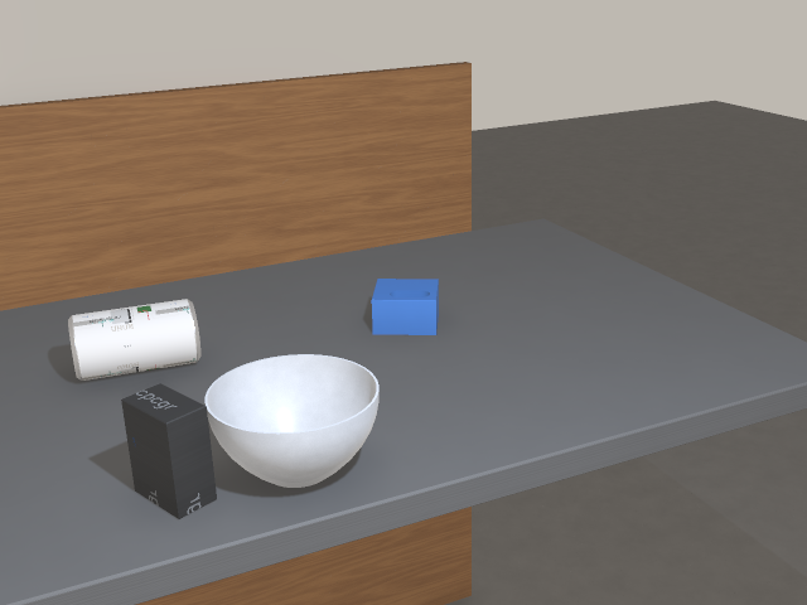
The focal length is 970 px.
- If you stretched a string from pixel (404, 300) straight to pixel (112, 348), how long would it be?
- 30.3 cm
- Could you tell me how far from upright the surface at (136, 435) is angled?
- 0°
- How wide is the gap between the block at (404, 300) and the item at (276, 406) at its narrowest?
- 21.2 cm
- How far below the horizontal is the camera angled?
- 22°
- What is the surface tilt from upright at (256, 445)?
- 8°
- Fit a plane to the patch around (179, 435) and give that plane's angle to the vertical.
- 0°
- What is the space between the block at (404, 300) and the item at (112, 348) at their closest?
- 18.7 cm
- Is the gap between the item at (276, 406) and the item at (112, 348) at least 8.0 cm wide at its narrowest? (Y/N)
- Y
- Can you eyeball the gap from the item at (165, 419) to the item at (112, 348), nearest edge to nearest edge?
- 18.6 cm
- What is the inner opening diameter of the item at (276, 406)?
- 13.5 cm
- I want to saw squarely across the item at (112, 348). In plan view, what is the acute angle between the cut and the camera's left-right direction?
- 71°
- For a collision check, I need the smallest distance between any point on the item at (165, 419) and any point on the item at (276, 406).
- 0.4 cm
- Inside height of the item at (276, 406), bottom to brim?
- 6.5 cm
